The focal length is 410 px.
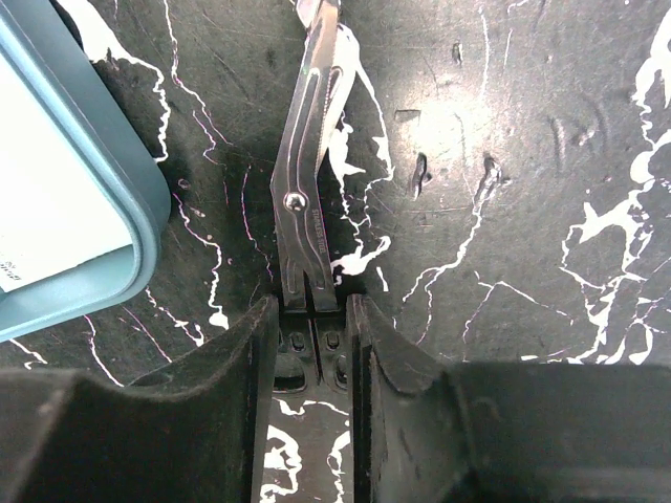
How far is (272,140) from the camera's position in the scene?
0.12 meters

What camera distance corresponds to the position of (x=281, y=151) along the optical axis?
0.383 ft

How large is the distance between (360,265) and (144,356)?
0.319 ft

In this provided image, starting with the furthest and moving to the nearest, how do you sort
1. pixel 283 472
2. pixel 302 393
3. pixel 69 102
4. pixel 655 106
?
pixel 283 472 → pixel 302 393 → pixel 655 106 → pixel 69 102

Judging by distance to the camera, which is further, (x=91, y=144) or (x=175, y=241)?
(x=175, y=241)

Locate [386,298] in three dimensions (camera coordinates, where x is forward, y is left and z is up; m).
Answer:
(0.150, -0.018, -0.015)

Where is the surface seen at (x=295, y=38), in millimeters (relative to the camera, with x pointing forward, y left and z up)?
(103, 10, 55)

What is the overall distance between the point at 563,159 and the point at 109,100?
12.8 centimetres

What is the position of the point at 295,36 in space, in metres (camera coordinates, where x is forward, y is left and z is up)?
(0.103, 0.010, 0.055)

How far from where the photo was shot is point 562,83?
0.357ft

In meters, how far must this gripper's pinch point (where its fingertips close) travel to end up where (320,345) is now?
0.02

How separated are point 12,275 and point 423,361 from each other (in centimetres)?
13.6

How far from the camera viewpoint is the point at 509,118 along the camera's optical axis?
0.374 ft

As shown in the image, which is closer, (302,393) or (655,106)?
(655,106)

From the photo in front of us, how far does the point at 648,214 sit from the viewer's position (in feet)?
0.43

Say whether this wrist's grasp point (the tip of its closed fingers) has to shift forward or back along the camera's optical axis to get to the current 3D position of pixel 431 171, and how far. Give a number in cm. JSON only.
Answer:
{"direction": "back", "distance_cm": 2.7}

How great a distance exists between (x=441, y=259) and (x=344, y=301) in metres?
0.04

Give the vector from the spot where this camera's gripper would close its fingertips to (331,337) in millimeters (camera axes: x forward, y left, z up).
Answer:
(8, -6, -15)

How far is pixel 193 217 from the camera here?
0.13 meters

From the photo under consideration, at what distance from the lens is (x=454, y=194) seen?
0.416 feet

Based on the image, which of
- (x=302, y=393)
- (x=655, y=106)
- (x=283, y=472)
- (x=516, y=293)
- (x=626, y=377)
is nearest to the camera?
(x=626, y=377)

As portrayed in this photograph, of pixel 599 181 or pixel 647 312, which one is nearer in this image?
pixel 599 181

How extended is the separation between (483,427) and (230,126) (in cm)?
10.6

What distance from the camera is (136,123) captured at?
0.12 m

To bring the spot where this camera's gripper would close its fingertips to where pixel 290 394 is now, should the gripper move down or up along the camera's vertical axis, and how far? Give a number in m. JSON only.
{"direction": "down", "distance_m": 0.044}

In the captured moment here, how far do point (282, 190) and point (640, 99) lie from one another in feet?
0.34

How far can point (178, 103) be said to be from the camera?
0.11m
